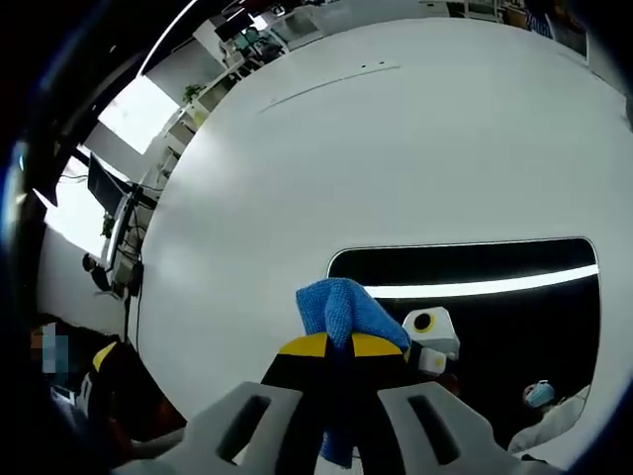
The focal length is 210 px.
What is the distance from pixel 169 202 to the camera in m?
0.466

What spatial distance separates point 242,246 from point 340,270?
123 mm

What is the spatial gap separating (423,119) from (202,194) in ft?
1.215

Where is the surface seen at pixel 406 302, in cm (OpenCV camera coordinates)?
(5.2, 4.0, 12.4)

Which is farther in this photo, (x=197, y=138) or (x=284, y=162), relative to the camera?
(x=197, y=138)

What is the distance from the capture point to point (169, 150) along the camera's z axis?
281.1 cm

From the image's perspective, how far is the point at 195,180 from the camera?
1.278 ft

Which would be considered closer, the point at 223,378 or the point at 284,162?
the point at 223,378

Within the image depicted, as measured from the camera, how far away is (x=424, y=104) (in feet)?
0.614

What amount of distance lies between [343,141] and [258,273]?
169mm

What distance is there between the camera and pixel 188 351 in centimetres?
20.3

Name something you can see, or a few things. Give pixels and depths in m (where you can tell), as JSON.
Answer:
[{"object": "dark rectangular white-framed mirror", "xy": [514, 317]}, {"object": "crumpled blue cleaning cloth", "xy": [341, 307], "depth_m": 0.107}]

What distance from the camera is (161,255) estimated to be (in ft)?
1.143

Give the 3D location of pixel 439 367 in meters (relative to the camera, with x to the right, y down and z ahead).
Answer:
(0.064, 0.073, 0.090)

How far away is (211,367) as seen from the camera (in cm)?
17.8

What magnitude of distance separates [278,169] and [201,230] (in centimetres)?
15.6

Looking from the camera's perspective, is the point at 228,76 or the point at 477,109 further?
the point at 228,76

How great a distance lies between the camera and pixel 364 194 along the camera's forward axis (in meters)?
0.177
